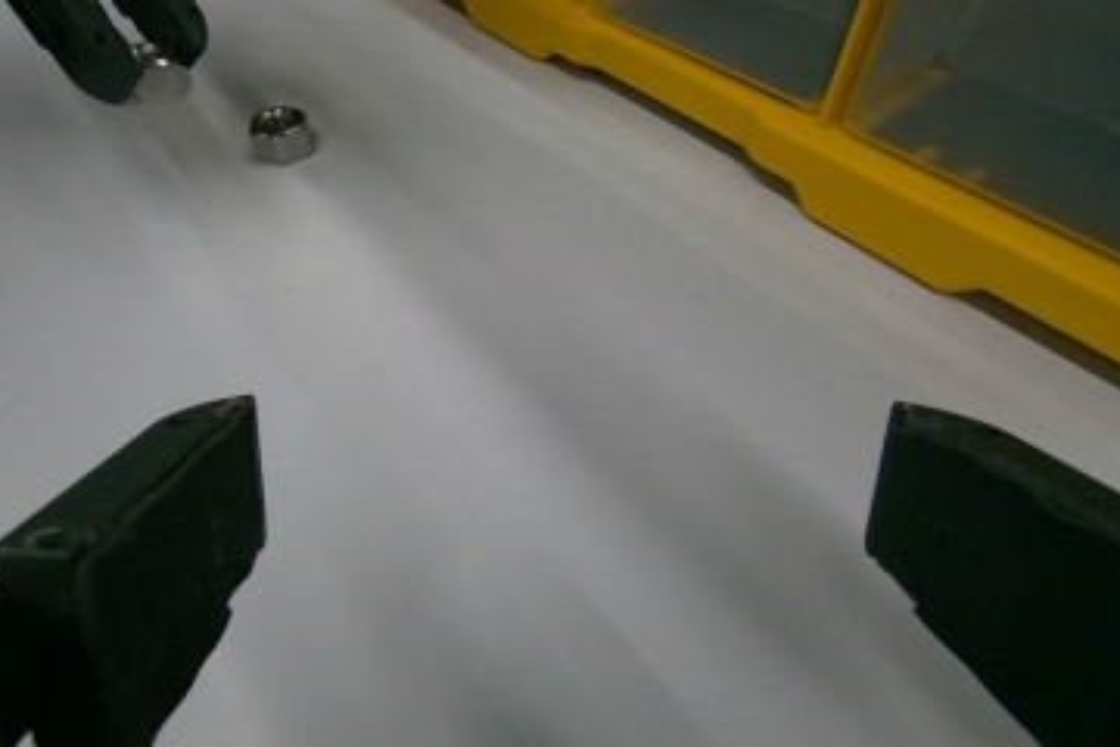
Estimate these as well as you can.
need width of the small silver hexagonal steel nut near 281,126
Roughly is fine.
22 millimeters

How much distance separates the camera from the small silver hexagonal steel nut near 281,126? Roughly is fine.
252 millimeters

